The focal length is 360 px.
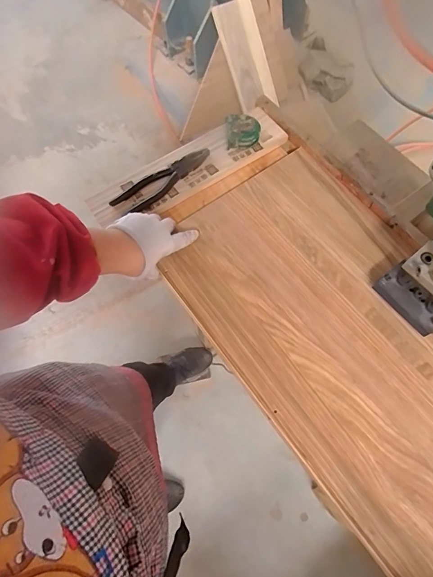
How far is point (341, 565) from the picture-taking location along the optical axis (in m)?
1.07

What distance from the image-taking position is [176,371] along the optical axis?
116.8 cm

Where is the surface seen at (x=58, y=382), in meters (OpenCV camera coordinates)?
(-0.209, 0.125, 0.474)

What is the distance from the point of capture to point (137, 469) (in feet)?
1.31

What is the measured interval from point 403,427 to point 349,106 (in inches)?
49.91

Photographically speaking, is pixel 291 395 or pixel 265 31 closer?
pixel 291 395

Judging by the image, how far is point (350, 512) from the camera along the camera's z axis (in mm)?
425

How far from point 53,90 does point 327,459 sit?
1.71m

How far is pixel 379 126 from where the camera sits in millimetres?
1341

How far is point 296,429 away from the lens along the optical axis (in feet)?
1.52

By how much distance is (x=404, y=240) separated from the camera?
1.809ft

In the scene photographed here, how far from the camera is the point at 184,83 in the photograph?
4.729ft

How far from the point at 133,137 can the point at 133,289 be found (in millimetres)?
653

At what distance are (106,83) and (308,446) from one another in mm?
1612

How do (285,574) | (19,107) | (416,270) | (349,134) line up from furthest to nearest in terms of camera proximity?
(19,107) → (285,574) → (349,134) → (416,270)

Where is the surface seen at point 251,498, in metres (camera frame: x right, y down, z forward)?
(0.112, 0.674, 1.154)

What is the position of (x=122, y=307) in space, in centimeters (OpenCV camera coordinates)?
(-36.7, 7.4, 139.4)

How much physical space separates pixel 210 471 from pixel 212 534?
0.572ft

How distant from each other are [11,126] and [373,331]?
155.3cm

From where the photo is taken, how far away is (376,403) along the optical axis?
47.2cm

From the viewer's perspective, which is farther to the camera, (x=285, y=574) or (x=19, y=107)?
(x=19, y=107)

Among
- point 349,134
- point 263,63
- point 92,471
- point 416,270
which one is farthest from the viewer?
point 263,63

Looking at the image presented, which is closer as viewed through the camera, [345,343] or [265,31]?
[345,343]
